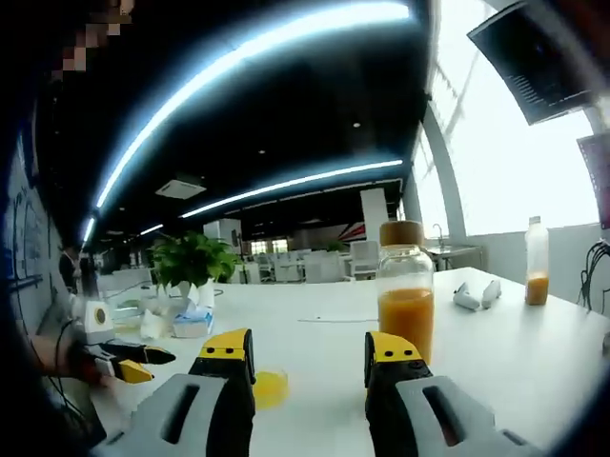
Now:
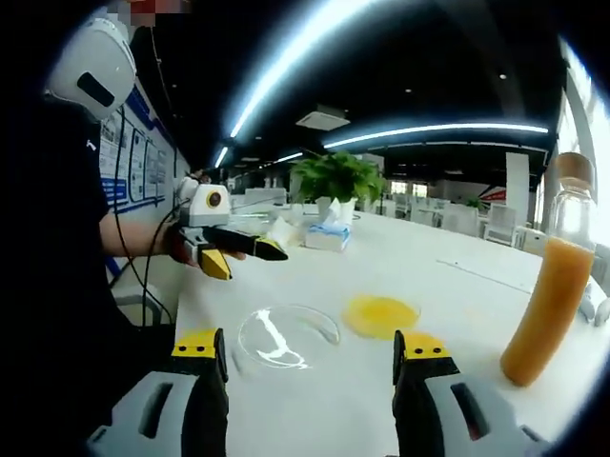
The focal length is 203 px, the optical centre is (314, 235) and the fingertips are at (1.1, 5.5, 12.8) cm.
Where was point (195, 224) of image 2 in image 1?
[92, 341]
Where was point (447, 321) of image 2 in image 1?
[315, 377]
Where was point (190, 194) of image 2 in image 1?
[80, 313]
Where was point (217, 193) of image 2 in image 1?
[101, 309]
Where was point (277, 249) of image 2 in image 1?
[165, 353]
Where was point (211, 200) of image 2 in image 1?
[98, 316]
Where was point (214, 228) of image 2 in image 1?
[108, 343]
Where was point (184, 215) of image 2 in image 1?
[80, 333]
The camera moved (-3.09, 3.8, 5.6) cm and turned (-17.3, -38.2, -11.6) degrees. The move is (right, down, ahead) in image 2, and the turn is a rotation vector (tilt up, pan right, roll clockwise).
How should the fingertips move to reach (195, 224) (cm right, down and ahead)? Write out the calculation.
In image 1: (92, 341)
Lens distortion: too large to triangulate
Depth ≈ 25.7 cm
Right of the camera ≈ -17.2 cm
Down from the camera ≈ -1.7 cm
From the fingertips = (right, down, depth) - fingertips = (-17.2, -1.7, 25.7) - (1.1, 5.5, 12.8) = (-18.3, -7.2, 12.9) cm
Is that point where the fingertips would close? no
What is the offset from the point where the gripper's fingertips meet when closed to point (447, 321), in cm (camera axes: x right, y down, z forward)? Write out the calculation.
In image 1: (315, 377)
Lens distortion: too large to triangulate
Depth ≈ 21.2 cm
Right of the camera ≈ 17.9 cm
Down from the camera ≈ 11.6 cm
From the fingertips = (right, down, depth) - fingertips = (17.9, 11.6, 21.2) - (1.1, 5.5, 12.8) = (16.8, 6.1, 8.4) cm
Is that point where the fingertips would close? no
